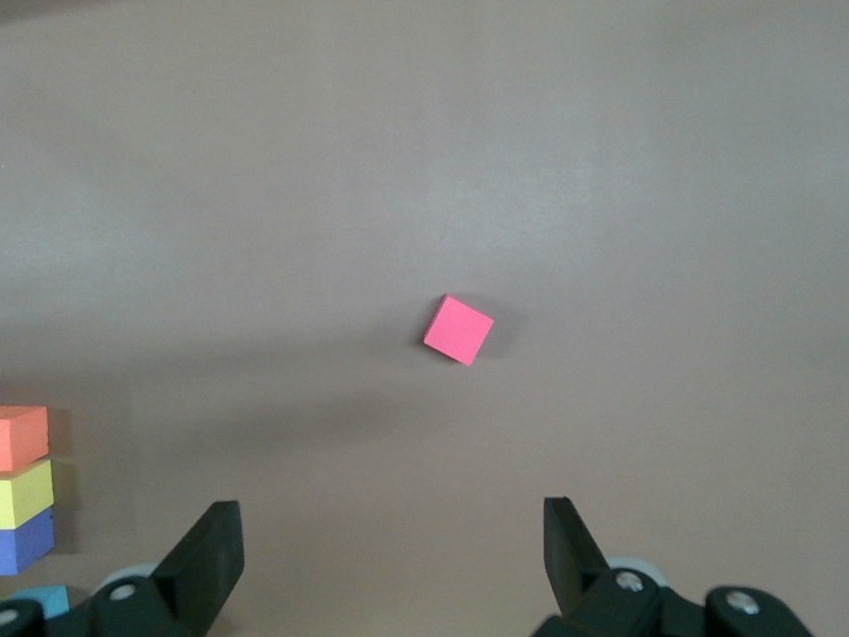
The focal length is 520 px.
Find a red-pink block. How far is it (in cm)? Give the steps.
Position in the image: (458, 331)
Opposite edges: (434, 318), (482, 343)
Apparent span = sqrt((482 - 434)^2 + (343 - 318)^2) = 54 px
Real span ≈ 6.2 cm
Depth = focal length * real span / apparent span = 520 * 6.2 / 54 = 59.7 cm
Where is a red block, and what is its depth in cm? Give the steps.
Position in the image: (21, 424)
Opposite edges: (24, 406), (24, 466)
Apparent span = 466 - 406 = 60 px
Real span ≈ 7.1 cm
Depth = focal length * real span / apparent span = 520 * 7.1 / 60 = 61.5 cm
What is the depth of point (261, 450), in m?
0.655
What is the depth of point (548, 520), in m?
0.159
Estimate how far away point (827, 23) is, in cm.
60.2
